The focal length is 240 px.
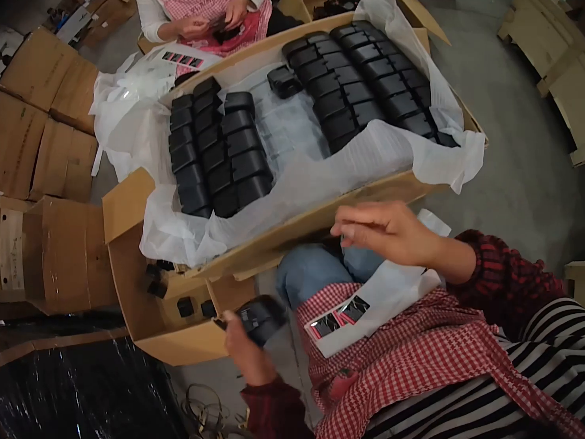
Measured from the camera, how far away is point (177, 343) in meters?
0.784

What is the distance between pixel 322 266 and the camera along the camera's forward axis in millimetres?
464

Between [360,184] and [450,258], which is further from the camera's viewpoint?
[360,184]

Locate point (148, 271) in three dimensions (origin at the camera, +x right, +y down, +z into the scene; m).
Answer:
(-0.687, 0.242, 0.986)

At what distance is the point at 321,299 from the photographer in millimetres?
435

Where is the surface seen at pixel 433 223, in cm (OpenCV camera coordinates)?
(26.5, 0.6, 40.1)

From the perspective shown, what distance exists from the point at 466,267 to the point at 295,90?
1.806 ft

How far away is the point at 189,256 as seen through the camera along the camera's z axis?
45.7cm

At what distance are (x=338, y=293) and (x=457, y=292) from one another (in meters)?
0.228

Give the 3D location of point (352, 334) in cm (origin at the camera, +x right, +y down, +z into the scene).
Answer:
(11.2, 21.6, 41.0)

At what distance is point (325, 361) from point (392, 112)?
52.9 cm

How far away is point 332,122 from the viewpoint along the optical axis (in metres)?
0.470

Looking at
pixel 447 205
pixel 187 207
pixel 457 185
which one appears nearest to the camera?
pixel 457 185

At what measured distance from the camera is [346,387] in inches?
9.90

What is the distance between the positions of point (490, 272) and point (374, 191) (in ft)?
0.810

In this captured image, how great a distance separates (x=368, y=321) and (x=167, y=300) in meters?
0.939

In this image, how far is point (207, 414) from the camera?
883 millimetres

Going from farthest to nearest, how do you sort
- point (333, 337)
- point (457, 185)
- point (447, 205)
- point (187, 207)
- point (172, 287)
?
1. point (172, 287)
2. point (447, 205)
3. point (187, 207)
4. point (333, 337)
5. point (457, 185)

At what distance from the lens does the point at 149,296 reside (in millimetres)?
925

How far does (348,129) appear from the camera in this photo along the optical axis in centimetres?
45.3

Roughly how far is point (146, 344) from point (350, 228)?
94.5 centimetres

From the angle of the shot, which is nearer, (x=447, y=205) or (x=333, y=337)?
(x=333, y=337)

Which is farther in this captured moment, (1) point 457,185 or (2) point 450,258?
(1) point 457,185
